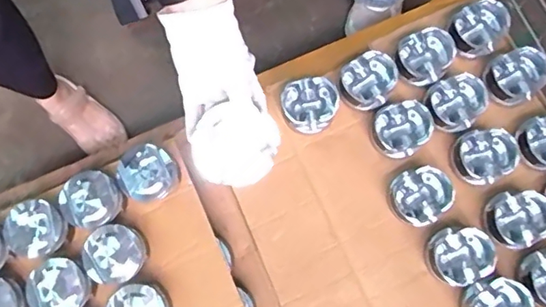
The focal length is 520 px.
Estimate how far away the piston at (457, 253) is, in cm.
74.3
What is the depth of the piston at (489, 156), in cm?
77.5
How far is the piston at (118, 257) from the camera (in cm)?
76.2
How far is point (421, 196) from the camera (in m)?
0.742
